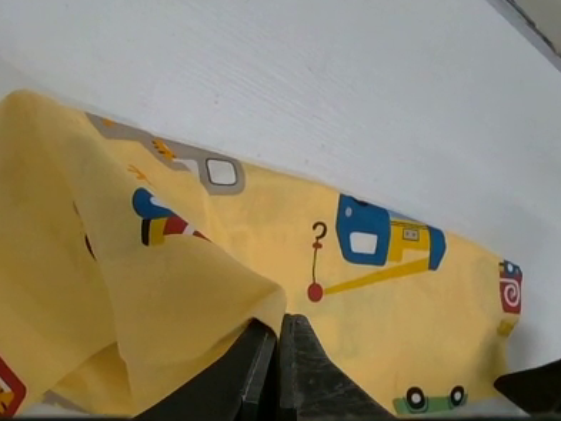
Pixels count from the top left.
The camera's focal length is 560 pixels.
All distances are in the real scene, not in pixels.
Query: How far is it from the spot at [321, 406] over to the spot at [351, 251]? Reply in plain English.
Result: Close to 33.8cm.
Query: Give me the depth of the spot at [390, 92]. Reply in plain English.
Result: Its depth is about 46.4cm.
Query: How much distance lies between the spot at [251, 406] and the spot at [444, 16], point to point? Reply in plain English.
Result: Somewhere around 50.3cm.
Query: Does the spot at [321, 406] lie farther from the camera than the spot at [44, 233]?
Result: no
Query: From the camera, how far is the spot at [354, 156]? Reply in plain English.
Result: Depth: 43.3cm.
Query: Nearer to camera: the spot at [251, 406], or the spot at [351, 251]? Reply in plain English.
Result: Looks like the spot at [251, 406].
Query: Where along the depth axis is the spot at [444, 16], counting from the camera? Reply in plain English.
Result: Somewhere near 51.8cm.
